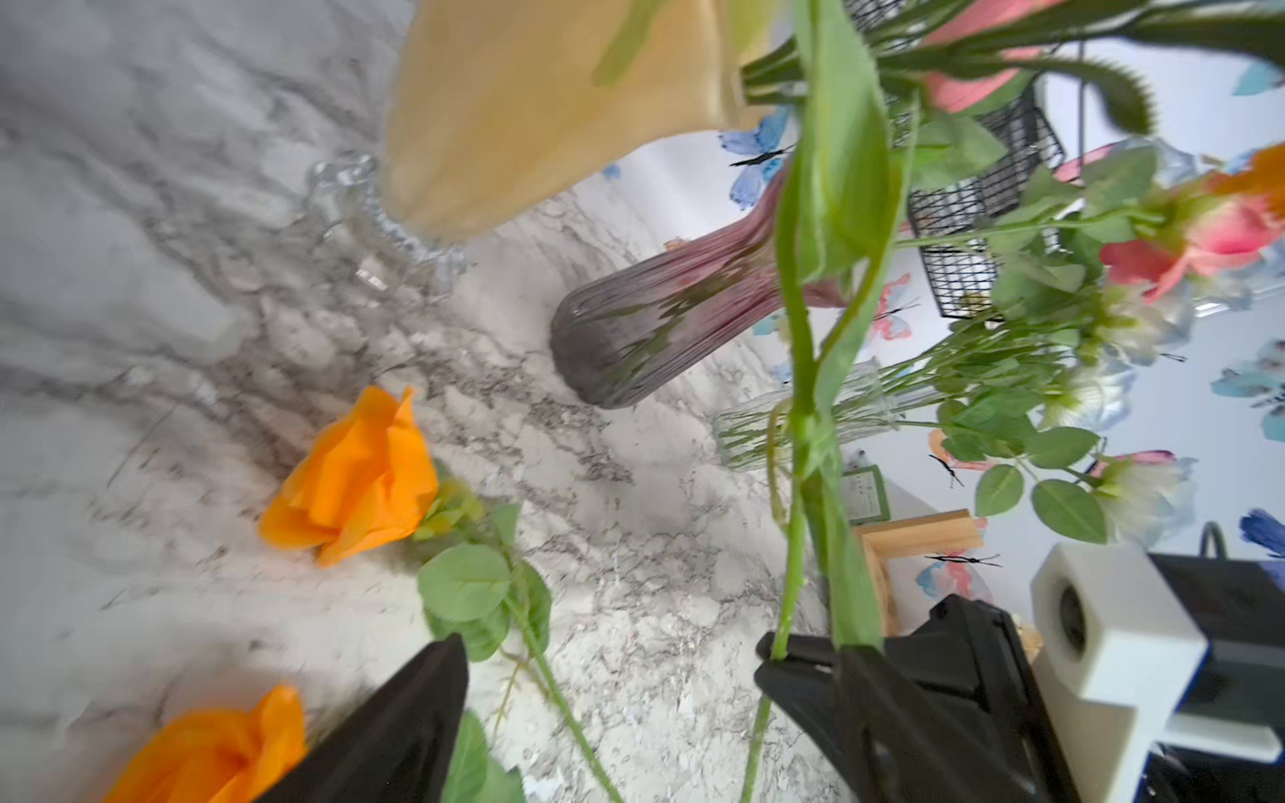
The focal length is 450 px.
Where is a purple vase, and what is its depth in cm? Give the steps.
Pixel: (640, 324)
Endpoints: (662, 253), (717, 347)
Size in pixels = sqrt((717 - 662)**2 + (347 - 253)**2) = 109 px
Physical size ~ 7.4 cm
Depth = focal length * physical size / size in pixels = 450 * 7.4 / 109 = 30.6 cm
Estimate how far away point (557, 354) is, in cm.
35.9
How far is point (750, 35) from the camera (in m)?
0.144
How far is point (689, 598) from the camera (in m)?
0.421
